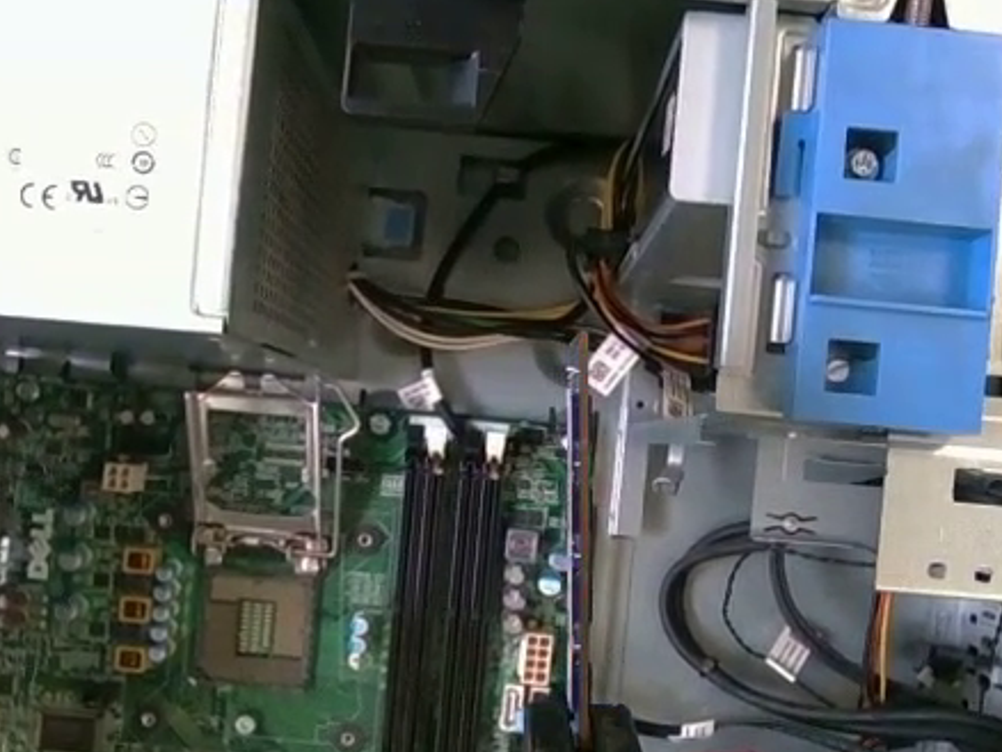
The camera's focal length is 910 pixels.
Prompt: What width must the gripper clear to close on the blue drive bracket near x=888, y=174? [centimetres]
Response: Something like 4.4 centimeters.

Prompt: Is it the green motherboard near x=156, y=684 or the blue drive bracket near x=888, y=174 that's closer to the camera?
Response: Going with the blue drive bracket.

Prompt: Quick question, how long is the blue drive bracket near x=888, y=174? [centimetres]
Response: Looks like 8.2 centimeters.

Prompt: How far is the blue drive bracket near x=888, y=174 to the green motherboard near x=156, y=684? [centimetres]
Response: 29.7 centimeters

